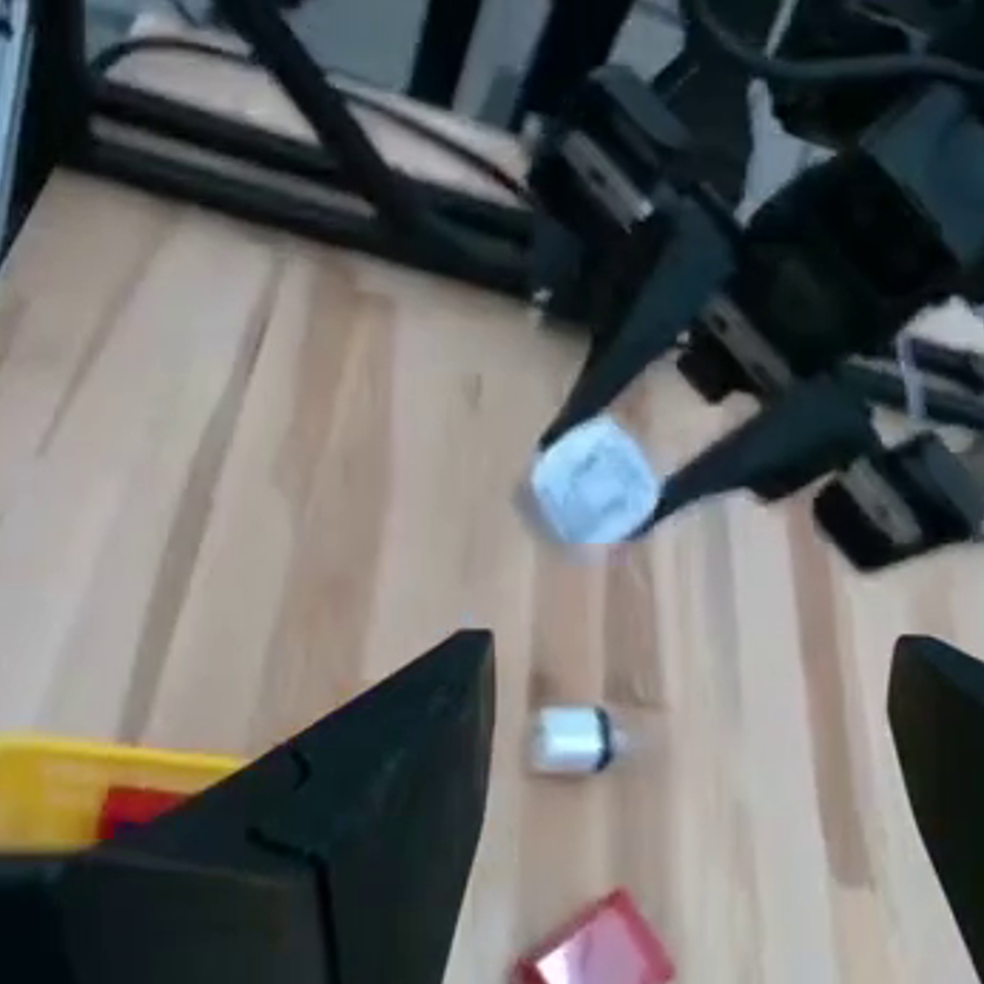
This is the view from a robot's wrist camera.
Where does the red block seen at <598, 968> sit relative to the end effector, in its frame, along all three axes? Reply in plain English.
=> 2 cm to the left, 27 cm down and 21 cm forward to reach the red block seen at <598, 968>.
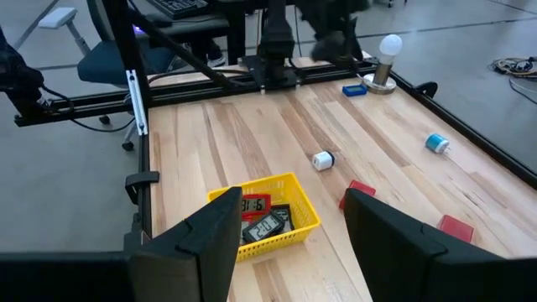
Where does the red block seen at <451, 226> sit relative to the end effector, in its frame, along all three axes? Reply in plain English.
=> 29 cm to the right, 21 cm down and 27 cm forward to reach the red block seen at <451, 226>.
